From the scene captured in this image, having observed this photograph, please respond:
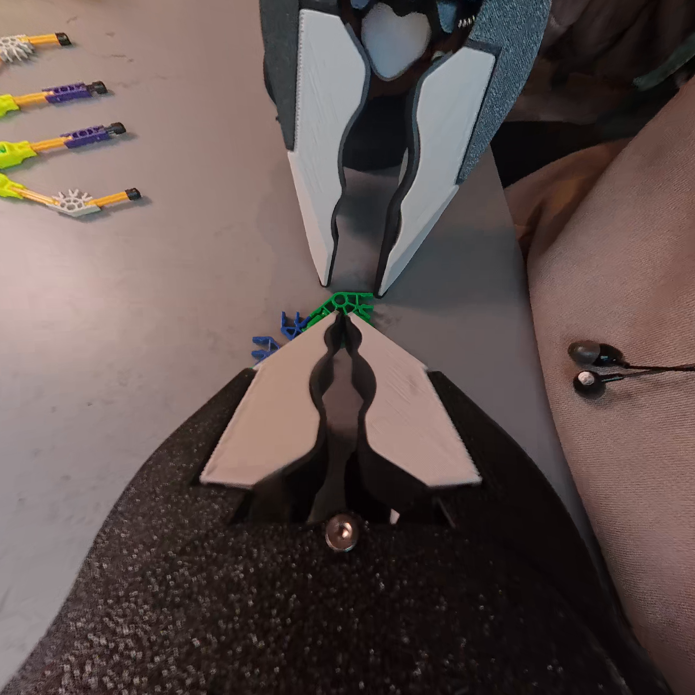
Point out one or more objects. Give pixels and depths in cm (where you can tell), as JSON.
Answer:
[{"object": "blue snowflake connector", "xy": [291, 327], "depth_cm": 15.5}, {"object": "green connector", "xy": [344, 304]}]

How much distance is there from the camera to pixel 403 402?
0.09 meters

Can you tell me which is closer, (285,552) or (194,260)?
(285,552)

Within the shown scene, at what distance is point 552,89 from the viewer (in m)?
1.33

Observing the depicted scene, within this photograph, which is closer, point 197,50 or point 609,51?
point 197,50

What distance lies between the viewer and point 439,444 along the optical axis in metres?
0.07

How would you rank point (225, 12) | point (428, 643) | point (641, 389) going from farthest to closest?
point (225, 12) > point (641, 389) > point (428, 643)

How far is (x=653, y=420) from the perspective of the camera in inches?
4.86

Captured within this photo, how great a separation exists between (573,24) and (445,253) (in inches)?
7.84

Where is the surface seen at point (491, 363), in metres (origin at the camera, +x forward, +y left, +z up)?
(0.170, -0.084, -0.009)

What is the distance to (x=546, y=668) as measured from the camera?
3.8 cm

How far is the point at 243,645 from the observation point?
4.0 centimetres

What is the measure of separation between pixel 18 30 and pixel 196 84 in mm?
112

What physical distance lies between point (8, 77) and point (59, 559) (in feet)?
0.88

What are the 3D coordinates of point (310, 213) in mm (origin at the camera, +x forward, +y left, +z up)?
(136, 17, 63)

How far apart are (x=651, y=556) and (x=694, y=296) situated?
0.11 meters

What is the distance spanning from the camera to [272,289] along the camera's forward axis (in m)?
0.16

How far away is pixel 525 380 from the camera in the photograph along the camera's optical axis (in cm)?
17.0
